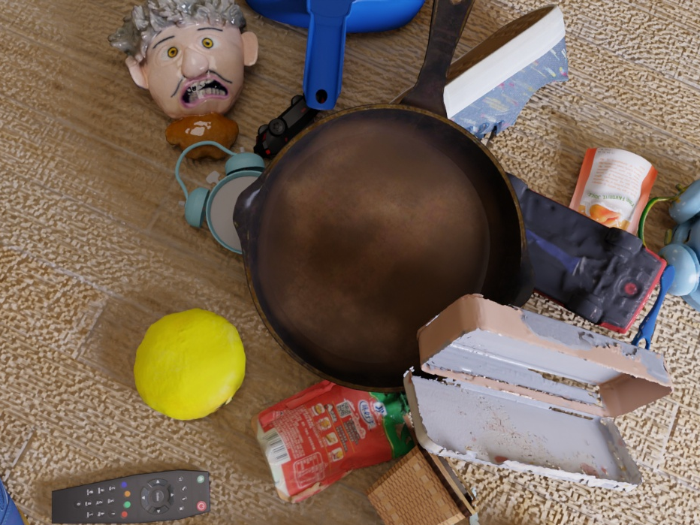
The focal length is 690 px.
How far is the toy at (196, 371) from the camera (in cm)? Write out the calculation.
Opposite edges: (133, 366), (246, 366)
True size ≈ 9.4 cm
Apparent size = 246 − 133 = 113 px
Distance from the camera = focal length × true size / apparent size = 690 × 9.4 / 113 = 57.4 cm
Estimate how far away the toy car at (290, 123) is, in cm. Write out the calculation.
Opposite edges: (254, 152), (307, 105)
True size ≈ 6.6 cm
Apparent size = √((307 − 254)² + (152 − 105)²) = 71 px
Distance from the camera = focal length × true size / apparent size = 690 × 6.6 / 71 = 64.1 cm
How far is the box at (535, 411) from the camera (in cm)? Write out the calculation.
Opposite edges: (426, 323), (663, 396)
True size ≈ 19.1 cm
Apparent size = √((663 − 426)² + (396 − 323)²) = 248 px
Distance from the camera = focal length × true size / apparent size = 690 × 19.1 / 248 = 53.1 cm
